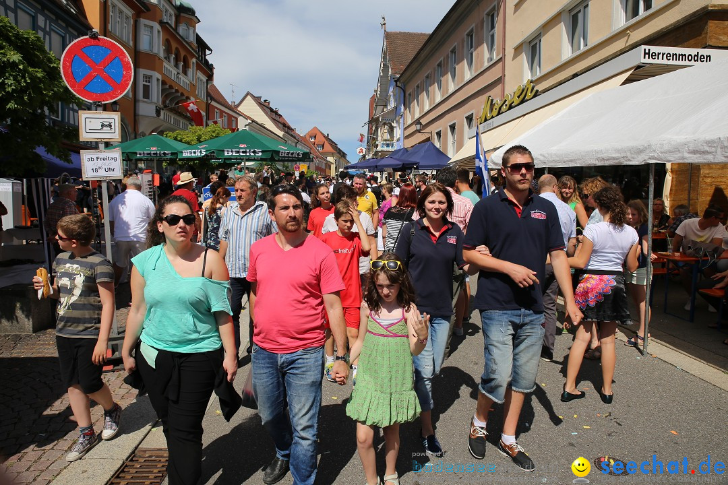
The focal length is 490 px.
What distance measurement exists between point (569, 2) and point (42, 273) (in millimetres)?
14428

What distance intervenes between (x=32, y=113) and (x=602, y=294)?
7.63 m

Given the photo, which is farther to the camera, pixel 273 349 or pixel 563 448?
pixel 563 448

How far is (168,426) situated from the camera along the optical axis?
295 cm

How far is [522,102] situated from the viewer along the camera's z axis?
15.3 meters

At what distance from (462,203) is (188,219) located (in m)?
3.78

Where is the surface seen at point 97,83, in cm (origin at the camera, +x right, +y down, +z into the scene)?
(-299, -179, 548)

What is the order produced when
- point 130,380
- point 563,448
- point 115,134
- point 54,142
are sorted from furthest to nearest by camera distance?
point 54,142 > point 115,134 > point 563,448 > point 130,380

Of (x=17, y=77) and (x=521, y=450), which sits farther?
(x=17, y=77)

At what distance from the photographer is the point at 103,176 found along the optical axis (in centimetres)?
560

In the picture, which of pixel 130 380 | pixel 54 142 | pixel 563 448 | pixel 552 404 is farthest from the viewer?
pixel 54 142

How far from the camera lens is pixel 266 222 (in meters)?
5.14

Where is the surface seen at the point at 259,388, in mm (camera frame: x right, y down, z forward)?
(-668, 929, 3111)

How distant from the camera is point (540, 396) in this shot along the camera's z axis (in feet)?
15.0

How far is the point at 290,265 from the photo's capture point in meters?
3.03

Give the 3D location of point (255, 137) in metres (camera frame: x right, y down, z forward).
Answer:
(-2.93, -2.85, 13.21)

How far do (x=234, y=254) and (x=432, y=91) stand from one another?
26282mm

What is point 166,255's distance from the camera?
2.97m

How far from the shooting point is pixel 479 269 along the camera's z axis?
11.5 ft

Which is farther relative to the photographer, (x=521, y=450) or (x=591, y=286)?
(x=591, y=286)

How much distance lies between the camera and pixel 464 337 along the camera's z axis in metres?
6.34

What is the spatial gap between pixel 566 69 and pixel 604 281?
11361 mm

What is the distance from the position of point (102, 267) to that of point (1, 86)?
4.18 meters
